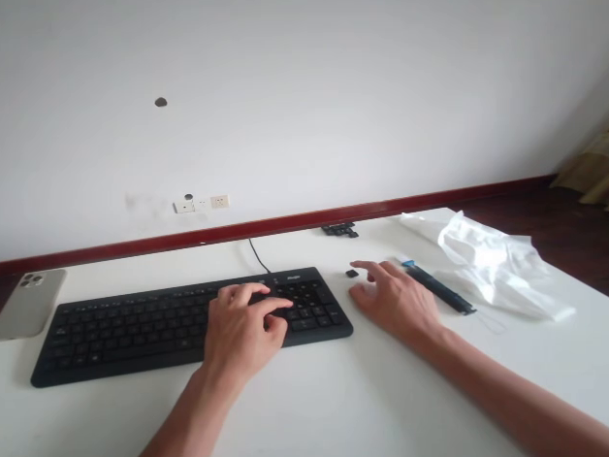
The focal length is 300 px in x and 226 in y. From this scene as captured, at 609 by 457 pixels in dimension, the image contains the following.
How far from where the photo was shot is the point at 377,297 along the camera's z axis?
46.6 centimetres

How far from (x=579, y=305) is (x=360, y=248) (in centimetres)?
29.3

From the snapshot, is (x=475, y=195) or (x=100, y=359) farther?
(x=475, y=195)

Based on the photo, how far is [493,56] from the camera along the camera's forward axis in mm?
1353

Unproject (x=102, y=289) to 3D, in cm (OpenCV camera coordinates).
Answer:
(-35.9, 14.7, 48.1)

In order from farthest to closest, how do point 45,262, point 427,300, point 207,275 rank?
point 45,262, point 207,275, point 427,300

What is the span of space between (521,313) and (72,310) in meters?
0.650

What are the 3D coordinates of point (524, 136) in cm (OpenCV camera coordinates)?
(99.8, -57.6, 167.1)

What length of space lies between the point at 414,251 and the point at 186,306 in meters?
0.420

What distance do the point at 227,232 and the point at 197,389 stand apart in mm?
1347

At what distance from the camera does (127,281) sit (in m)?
0.503

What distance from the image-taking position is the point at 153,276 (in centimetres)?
51.9

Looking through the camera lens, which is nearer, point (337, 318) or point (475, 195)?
point (337, 318)

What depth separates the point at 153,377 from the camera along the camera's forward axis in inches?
13.90

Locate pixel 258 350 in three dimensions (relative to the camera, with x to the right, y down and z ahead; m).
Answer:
(-0.055, 0.184, 0.355)

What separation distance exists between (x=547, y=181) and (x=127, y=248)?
8.605 feet

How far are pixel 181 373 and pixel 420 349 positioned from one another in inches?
11.65

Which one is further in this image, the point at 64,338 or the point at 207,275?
the point at 207,275

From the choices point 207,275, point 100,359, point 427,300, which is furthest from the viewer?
point 207,275

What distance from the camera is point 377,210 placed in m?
2.117

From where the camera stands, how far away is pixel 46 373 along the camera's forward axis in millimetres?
339

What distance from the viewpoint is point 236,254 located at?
57.0 cm

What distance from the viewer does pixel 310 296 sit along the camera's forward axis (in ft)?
1.597
